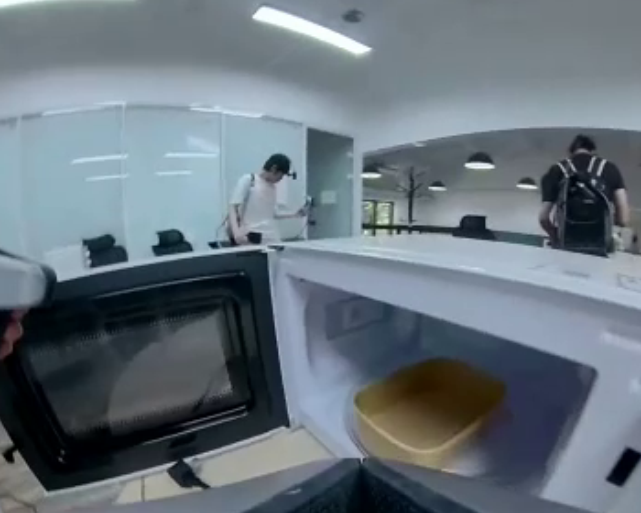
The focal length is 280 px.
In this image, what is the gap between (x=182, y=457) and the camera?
28.2 cm

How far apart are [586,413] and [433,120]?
4004 millimetres

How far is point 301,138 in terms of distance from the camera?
154.44 inches

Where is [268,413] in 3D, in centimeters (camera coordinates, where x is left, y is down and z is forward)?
(7.5, 20.2, 32.8)

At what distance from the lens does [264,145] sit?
364.4 centimetres

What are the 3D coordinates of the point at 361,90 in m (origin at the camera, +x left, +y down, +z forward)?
(-0.582, -2.697, 4.320)

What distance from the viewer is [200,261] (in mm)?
280

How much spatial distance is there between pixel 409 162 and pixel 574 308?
19.197 feet

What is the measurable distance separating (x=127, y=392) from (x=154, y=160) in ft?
10.988

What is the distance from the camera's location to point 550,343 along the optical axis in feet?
0.312

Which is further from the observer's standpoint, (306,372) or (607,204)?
(607,204)

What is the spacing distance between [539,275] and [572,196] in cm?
172.8

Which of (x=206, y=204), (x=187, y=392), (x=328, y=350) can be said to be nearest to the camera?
(x=187, y=392)

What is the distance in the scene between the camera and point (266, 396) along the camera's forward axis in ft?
1.067

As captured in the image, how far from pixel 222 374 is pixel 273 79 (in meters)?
4.208

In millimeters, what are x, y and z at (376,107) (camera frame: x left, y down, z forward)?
(-793, -2345, 4178)

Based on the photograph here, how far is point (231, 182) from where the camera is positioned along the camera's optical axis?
344.3 cm

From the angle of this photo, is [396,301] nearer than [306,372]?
Yes

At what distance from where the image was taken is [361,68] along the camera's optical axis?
404.0 centimetres

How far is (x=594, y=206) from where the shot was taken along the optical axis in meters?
1.122

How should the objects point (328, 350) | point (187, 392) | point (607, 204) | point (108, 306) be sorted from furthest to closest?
point (607, 204) > point (328, 350) > point (187, 392) > point (108, 306)

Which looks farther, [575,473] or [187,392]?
[187,392]

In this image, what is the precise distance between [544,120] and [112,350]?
3.531 m
